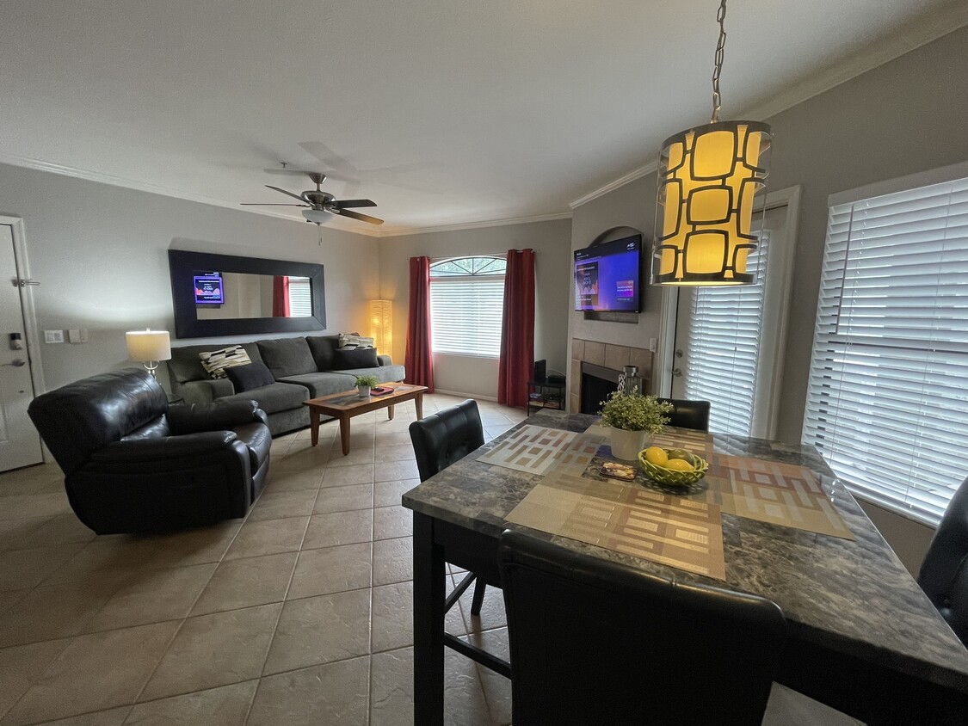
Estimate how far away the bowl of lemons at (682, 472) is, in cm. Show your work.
Endpoints: (638, 460), (707, 469)
True span ≈ 22.6 cm
Span in pixels = sqrt((707 - 638)^2 + (469 - 460)^2) = 70 px
Focal length ≈ 380 px
Depth = focal length * true span / span in pixels = 380 * 22.6 / 70 = 122.7 cm
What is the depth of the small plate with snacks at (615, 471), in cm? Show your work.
Endpoints: (600, 468), (635, 475)
True span ≈ 12.2 cm
Span in pixels = sqrt((635 - 600)^2 + (475 - 468)^2) = 36 px
Depth = focal length * true span / span in pixels = 380 * 12.2 / 36 = 128.8 cm
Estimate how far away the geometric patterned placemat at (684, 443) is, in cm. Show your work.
Endpoints: (647, 438), (713, 452)
True span ≈ 29.6 cm
Span in pixels = sqrt((713 - 647)^2 + (452 - 438)^2) = 67 px
Depth = focal length * true span / span in pixels = 380 * 29.6 / 67 = 167.9 cm
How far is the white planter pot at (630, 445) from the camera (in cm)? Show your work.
Endpoints: (610, 438), (646, 438)
True span ≈ 13.8 cm
Span in pixels = 646 - 610 = 36 px
Depth = focal length * true span / span in pixels = 380 * 13.8 / 36 = 145.7 cm
